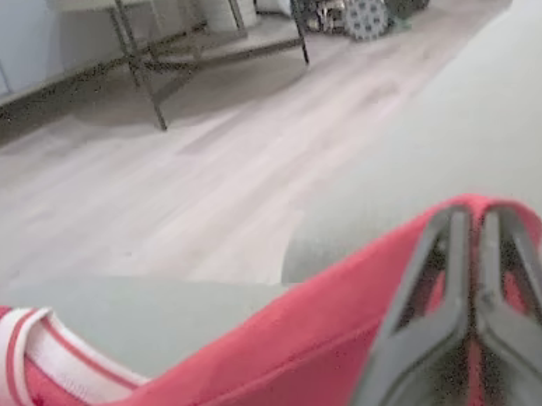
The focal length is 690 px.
Prompt: How much farther off is point [268, 118] than point [285, 161], in meters? Tell me briefly.
Response: Roughly 0.38 meters.

Prompt: Along the viewing direction, how far away is point [18, 272], in meters? Tell me briefly.
Response: 1.71 meters, roughly.

Prompt: Checking: how far is point [370, 216] from my camera right now, in meters? Tell me briefly.
Response: Somewhere near 0.75 meters.

Prompt: what depth is point [535, 3] at
(Unit: meters) Tell me briefly.
Response: About 1.45 meters from the camera.

Prompt: Distance of point [311, 63] from camera < 1.2 meters?
Response: No

Prompt: What distance is there between point [268, 118] and point [370, 216], in meters? Tell me briefly.
Response: Looks like 1.58 meters.

Prompt: From this vantage point, how far off is point [268, 227], in meters? Answer in a sentence.
Response: The camera is 1.60 meters from point [268, 227].

Prompt: How long would a straight line from point [268, 227] to point [285, 161] be, in meters? Tell me briefly.
Response: 0.37 meters or so.

